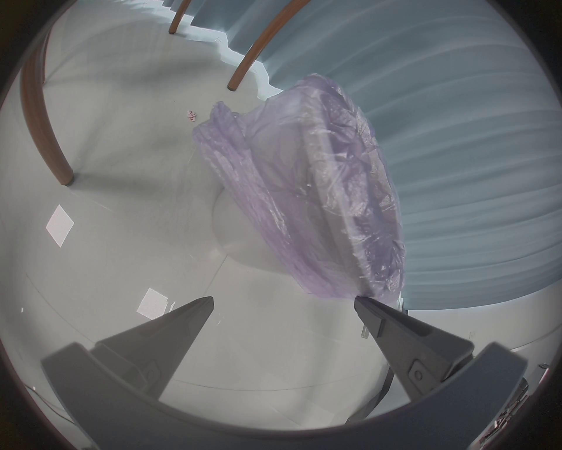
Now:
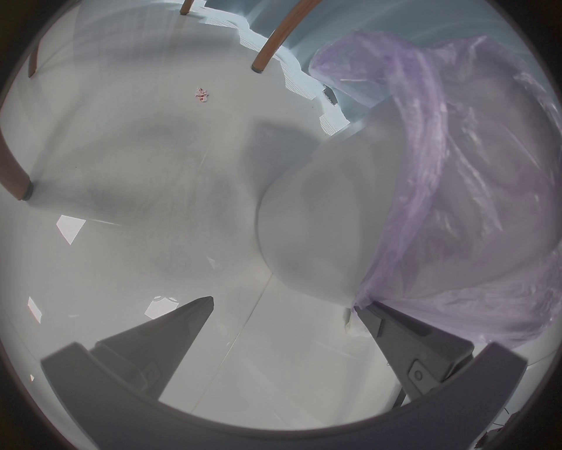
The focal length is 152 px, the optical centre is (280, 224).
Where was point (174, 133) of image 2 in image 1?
[176, 145]
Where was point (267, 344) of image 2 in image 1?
[239, 285]
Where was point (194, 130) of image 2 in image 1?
[188, 142]
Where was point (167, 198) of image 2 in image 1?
[175, 185]
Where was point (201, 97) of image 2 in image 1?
[191, 118]
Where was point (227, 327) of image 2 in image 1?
[210, 268]
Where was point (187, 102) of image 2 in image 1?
[182, 122]
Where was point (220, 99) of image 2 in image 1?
[204, 118]
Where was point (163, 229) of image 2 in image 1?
[173, 203]
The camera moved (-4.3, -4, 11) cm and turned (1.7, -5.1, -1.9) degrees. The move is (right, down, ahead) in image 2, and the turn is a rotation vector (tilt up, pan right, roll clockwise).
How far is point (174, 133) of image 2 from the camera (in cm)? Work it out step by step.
Same point in image 1: (176, 145)
Lens distortion: too large to triangulate
Depth ≈ 14.0 cm
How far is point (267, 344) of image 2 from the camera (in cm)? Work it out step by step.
Same point in image 1: (239, 285)
Lens distortion: too large to triangulate
Depth ≈ 17.9 cm
